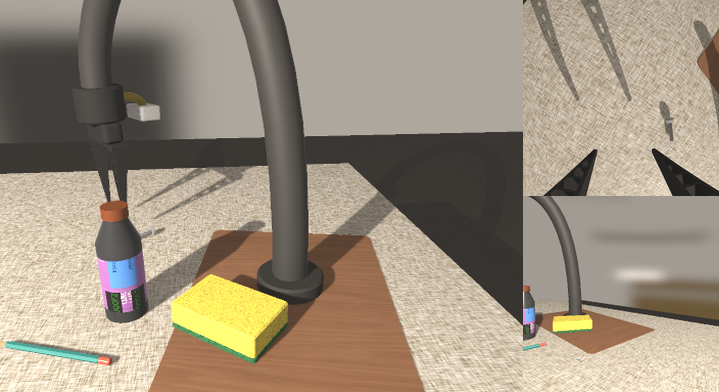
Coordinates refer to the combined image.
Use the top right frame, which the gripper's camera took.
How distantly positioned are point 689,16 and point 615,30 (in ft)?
0.478

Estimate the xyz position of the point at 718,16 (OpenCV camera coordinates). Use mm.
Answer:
(217, -181, 181)

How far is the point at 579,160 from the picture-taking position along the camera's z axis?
18.0 centimetres

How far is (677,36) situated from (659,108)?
0.400ft

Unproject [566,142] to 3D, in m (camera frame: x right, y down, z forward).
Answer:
(-0.086, 0.070, 0.178)

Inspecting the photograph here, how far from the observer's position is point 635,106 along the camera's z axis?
180mm

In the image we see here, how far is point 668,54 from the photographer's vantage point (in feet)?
0.588

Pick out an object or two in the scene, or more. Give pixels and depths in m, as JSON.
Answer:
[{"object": "bolt", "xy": [670, 128], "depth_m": 0.173}]

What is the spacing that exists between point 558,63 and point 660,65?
0.510 feet

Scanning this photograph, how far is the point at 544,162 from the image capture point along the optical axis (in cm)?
17.8

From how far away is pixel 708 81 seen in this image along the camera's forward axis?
0.183m

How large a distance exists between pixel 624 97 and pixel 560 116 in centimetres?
10.1

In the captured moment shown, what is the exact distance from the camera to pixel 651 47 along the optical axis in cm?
17.8

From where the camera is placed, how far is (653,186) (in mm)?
185

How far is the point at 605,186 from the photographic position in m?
0.182
